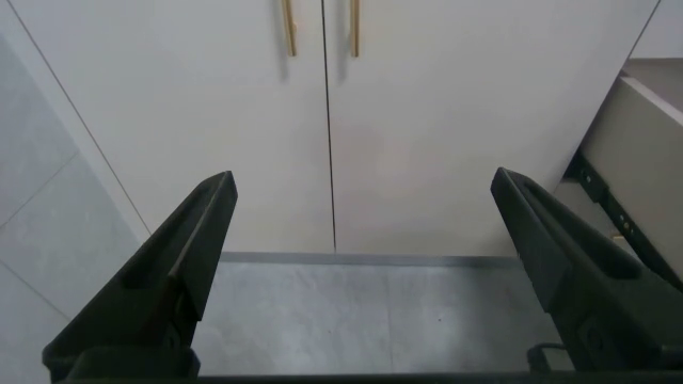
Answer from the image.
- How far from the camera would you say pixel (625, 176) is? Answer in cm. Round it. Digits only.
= 48
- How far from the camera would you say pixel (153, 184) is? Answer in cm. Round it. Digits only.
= 63
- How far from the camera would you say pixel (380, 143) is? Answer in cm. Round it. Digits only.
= 56
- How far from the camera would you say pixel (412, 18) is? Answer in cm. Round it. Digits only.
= 43
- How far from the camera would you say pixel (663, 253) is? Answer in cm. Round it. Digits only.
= 42
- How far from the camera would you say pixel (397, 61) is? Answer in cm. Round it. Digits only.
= 47
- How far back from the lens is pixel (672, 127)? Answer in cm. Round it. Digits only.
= 41
